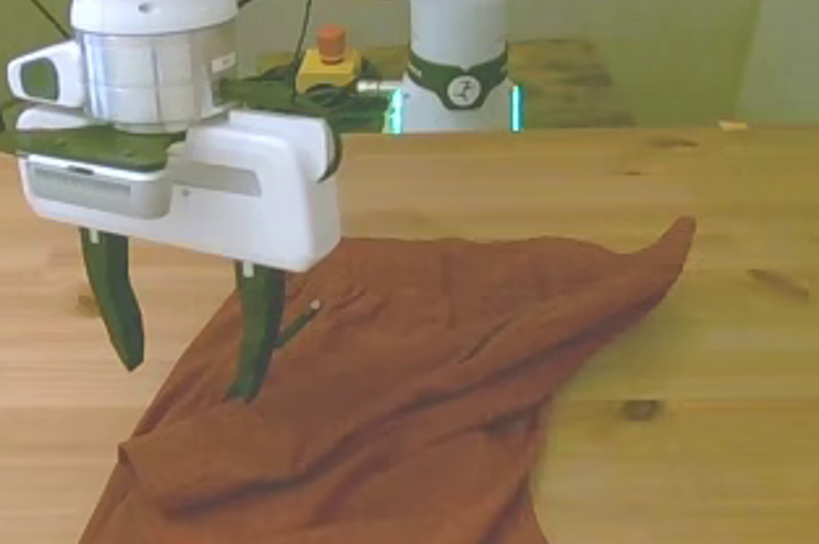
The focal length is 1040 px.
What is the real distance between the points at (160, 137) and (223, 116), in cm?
3.5
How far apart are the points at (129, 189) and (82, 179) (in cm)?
3.4
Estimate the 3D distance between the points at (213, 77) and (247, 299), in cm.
12.5
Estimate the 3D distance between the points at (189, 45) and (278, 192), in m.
0.085
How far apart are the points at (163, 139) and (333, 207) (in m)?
0.096
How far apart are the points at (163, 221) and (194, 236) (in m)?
0.021
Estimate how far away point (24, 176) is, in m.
0.612
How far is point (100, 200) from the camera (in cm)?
59.1
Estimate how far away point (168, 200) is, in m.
0.564
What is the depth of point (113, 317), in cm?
63.2
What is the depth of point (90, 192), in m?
0.593
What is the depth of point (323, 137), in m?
0.517
